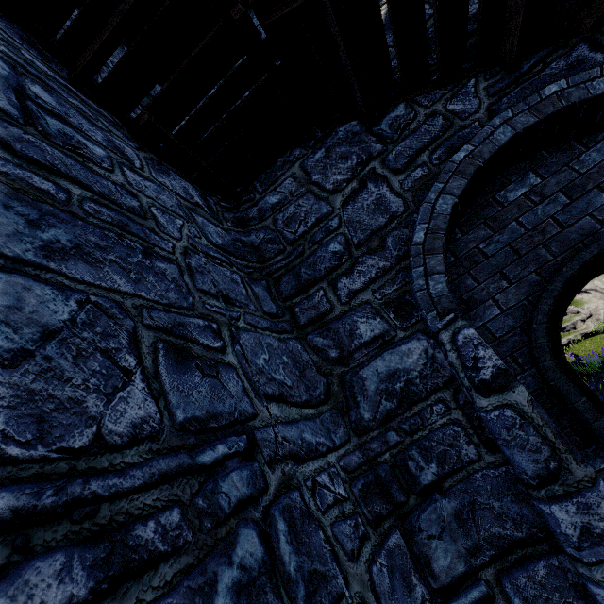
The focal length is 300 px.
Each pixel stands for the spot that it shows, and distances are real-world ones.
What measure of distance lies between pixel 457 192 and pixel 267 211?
2.38m

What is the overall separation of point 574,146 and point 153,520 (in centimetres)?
474

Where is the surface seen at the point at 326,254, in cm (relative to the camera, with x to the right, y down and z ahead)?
(29, -58, 369)

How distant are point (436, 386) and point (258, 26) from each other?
6.44 metres

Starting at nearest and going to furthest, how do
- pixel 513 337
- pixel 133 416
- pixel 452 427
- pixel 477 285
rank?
pixel 133 416
pixel 452 427
pixel 513 337
pixel 477 285

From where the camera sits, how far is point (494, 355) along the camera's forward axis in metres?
2.56

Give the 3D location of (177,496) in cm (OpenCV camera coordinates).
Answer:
(-52, 82, 127)

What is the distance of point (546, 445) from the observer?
7.33ft

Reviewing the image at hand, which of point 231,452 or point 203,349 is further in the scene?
point 203,349

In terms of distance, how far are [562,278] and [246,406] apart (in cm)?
315

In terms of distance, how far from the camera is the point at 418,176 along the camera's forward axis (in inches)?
133

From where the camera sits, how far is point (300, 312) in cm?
358

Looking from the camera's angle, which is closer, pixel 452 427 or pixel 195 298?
pixel 195 298

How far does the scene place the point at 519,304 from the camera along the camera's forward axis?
10.3ft

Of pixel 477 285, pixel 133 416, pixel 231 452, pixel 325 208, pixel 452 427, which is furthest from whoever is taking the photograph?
pixel 325 208

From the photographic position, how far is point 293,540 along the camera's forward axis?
1650mm

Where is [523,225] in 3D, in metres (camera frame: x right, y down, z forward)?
(2.39, -0.83, 3.27)

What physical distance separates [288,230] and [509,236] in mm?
2560

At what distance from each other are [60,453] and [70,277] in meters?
0.85

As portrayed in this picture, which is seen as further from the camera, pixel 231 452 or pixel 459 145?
pixel 459 145

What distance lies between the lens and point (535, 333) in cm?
292

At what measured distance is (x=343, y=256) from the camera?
358cm

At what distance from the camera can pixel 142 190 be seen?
2691 millimetres
